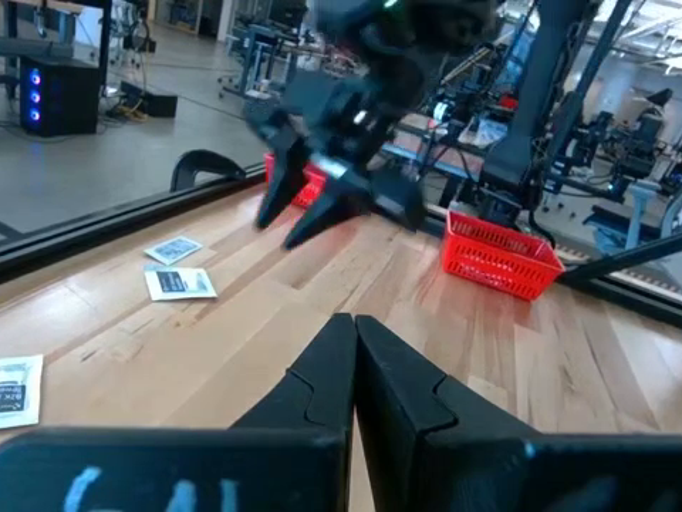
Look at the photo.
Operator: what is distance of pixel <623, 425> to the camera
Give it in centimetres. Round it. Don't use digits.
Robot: forty-two centimetres
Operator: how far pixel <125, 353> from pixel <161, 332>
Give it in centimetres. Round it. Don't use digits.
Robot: four centimetres
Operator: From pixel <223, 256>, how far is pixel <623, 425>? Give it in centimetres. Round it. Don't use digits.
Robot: forty-one centimetres
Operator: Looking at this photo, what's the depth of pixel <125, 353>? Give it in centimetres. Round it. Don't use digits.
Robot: thirty-two centimetres
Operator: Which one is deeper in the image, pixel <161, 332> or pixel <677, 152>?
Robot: pixel <677, 152>
